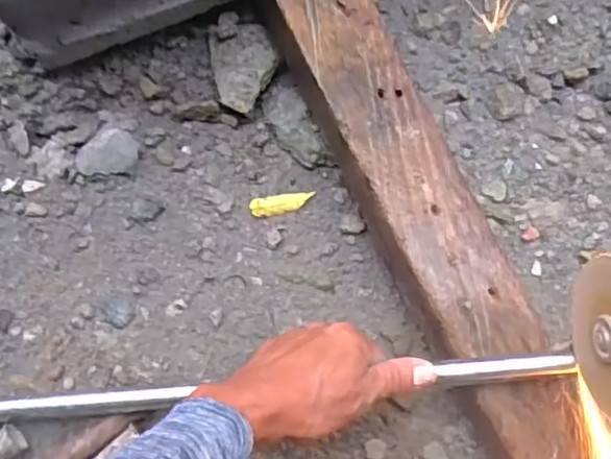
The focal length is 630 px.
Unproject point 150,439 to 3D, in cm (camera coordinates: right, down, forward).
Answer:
(-8.4, 11.4, 34.4)

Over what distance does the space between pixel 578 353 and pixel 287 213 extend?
0.252 m

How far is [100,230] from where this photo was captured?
0.520 m

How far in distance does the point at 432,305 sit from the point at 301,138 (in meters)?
0.181

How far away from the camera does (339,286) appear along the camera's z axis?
54.1 cm

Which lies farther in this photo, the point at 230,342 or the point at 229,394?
the point at 230,342

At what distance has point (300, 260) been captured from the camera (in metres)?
0.541

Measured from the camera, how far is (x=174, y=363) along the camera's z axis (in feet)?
1.691

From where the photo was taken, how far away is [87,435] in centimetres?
47.6

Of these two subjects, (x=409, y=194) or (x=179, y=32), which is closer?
(x=409, y=194)

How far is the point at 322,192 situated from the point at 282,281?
8.5 centimetres

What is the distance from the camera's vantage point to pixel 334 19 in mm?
501

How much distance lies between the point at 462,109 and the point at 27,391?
0.440 m

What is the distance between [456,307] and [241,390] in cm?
17.8

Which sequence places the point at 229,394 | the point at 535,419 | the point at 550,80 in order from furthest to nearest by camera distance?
the point at 550,80
the point at 535,419
the point at 229,394

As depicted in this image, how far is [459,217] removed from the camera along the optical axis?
491 mm

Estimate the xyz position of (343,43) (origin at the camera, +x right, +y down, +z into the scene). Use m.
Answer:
(0.030, -0.147, 0.498)

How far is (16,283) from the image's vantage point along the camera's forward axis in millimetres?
512

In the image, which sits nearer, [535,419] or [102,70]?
[535,419]

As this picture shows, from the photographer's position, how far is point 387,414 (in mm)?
519

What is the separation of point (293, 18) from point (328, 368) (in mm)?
270

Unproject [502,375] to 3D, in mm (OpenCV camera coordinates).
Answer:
(141, 104, 452)

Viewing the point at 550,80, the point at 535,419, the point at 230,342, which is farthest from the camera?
the point at 550,80
